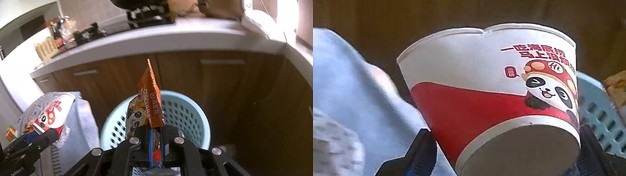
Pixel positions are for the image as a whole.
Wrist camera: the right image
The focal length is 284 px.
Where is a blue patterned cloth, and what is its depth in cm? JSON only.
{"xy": [313, 62], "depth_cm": 22.3}
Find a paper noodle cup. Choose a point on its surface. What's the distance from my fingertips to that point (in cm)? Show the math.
Where the fingertips would meet: at (506, 136), depth: about 13.1 cm
Paper noodle cup: at (502, 101), depth: about 9.9 cm
Ahead = object depth - fingertip depth = 9.9 - 13.1 = -3.2 cm
Right of the fingertips: about -0.1 cm
Down from the fingertips: about -2.1 cm
Total distance = sqrt(ahead^2 + right^2 + down^2) = sqrt((-3.2)^2 + (-0.1)^2 + (-2.1)^2) = 3.8 cm
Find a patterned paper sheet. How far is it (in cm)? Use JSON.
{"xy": [322, 154], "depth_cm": 15.7}
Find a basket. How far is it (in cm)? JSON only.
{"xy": [612, 131], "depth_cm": 38.9}
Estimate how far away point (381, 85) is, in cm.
22.8
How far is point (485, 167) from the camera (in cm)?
9.9
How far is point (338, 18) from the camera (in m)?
0.38
